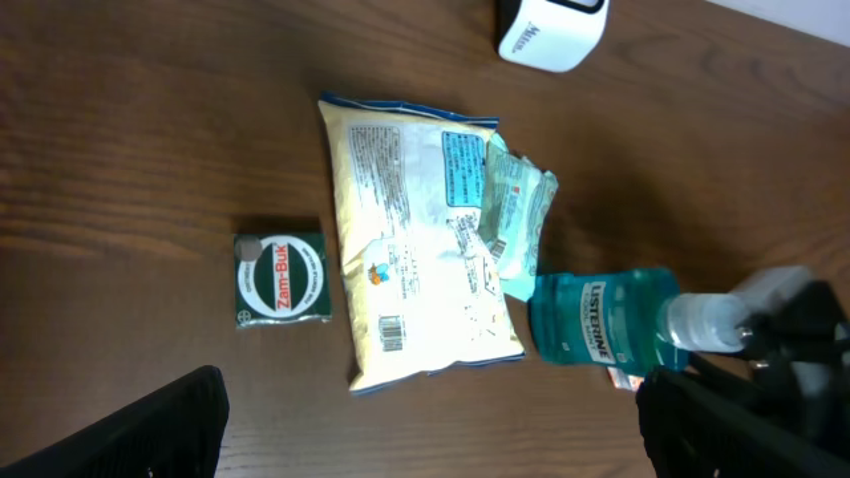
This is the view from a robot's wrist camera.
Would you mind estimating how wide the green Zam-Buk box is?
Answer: 5.8 cm
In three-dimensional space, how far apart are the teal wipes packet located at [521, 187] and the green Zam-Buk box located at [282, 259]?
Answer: 19.7 cm
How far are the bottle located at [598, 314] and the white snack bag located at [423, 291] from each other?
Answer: 12.4 cm
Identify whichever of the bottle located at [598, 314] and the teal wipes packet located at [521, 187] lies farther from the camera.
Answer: The teal wipes packet
